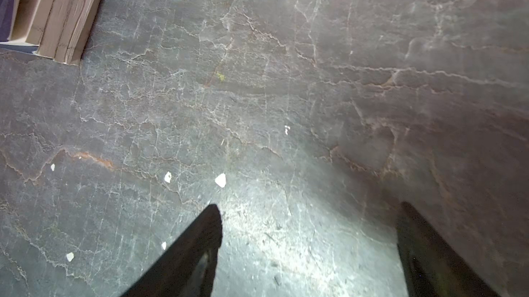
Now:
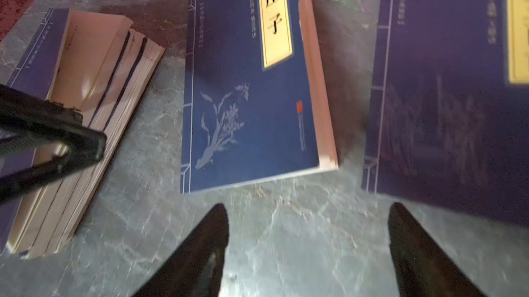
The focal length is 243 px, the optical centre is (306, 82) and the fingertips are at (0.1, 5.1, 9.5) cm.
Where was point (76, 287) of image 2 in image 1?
[88, 92]
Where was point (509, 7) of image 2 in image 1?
out of view
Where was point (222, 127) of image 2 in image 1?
out of view
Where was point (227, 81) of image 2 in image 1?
out of view
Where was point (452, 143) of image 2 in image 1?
out of view
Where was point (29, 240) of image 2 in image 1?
[36, 36]
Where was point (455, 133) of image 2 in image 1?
out of view
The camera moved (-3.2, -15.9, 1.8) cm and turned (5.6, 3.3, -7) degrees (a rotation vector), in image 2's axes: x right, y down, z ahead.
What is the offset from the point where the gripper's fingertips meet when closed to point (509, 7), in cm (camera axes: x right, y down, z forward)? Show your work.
In image 1: out of view, so can't triangulate
Estimated depth: about 16.7 cm
Right of the camera: about 14.0 cm
Down from the camera: about -4.8 cm
From the fingertips = (right, down, depth) - fingertips = (14.0, -4.8, 16.7) - (0.1, 5.1, 9.5) = (13.9, -9.9, 7.2) cm
Between the fingers? no
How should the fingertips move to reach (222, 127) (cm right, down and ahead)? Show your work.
In image 1: out of view, so can't triangulate
Estimated depth: about 20.6 cm
Right of the camera: about -7.1 cm
Down from the camera: about 3.5 cm
From the fingertips = (right, down, depth) - fingertips = (-7.1, 3.5, 20.6) - (0.1, 5.1, 9.5) = (-7.2, -1.6, 11.1) cm
Between the fingers? no
